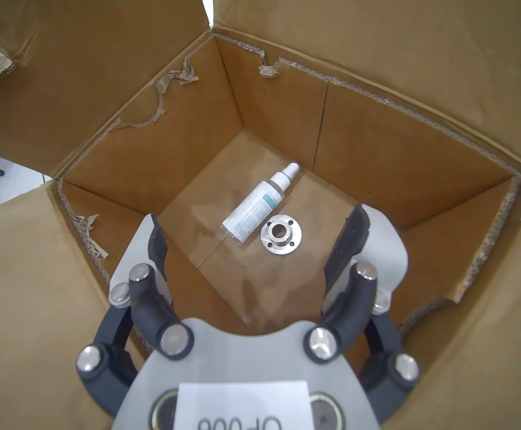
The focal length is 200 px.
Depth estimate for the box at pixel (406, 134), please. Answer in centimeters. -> 13.9
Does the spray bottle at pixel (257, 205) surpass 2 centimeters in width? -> yes
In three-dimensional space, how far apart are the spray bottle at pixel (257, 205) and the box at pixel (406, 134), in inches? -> 6.8
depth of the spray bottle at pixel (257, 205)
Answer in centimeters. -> 25.9
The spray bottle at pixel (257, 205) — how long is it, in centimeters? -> 13.9
